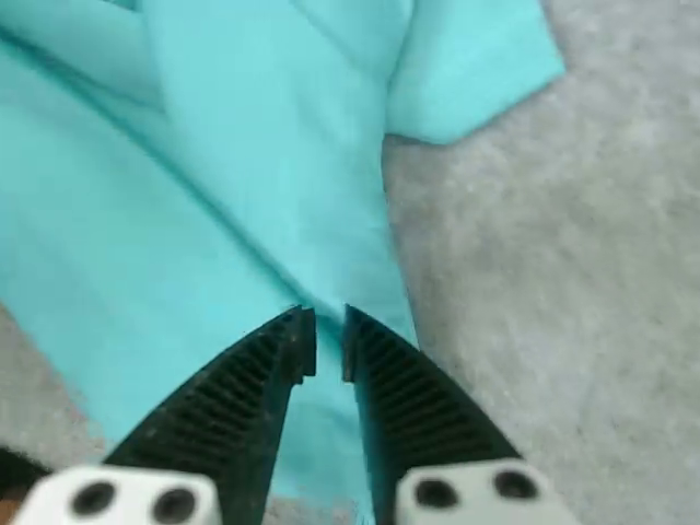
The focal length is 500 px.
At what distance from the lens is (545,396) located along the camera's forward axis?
198mm

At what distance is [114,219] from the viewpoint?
0.17 meters

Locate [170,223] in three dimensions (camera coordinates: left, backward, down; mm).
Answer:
(58, -165, -11)

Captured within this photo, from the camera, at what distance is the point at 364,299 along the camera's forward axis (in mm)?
169

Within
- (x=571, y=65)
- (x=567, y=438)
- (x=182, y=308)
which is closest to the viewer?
(x=571, y=65)

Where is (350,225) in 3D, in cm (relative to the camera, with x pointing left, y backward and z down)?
(-0.2, -15.9, -1.0)

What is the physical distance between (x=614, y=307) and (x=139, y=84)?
0.553 feet

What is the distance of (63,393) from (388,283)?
0.15 meters

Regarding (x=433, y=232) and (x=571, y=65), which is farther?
(x=433, y=232)

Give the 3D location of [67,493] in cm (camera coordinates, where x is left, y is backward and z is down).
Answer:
(3.9, -7.1, 3.4)

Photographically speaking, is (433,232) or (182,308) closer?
(433,232)

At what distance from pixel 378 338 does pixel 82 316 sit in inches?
5.16

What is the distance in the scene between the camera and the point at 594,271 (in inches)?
6.56

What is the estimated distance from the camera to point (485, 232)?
0.530ft

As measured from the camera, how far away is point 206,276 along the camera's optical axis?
0.17m

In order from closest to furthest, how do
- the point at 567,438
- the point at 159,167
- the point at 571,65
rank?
the point at 571,65 < the point at 159,167 < the point at 567,438

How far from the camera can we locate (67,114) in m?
0.15

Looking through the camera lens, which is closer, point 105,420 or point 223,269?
point 223,269

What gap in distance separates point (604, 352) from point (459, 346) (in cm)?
5.2

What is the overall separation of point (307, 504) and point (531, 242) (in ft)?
0.57

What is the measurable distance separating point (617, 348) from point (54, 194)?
8.00 inches

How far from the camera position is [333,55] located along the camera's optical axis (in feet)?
0.44

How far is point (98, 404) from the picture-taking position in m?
0.22
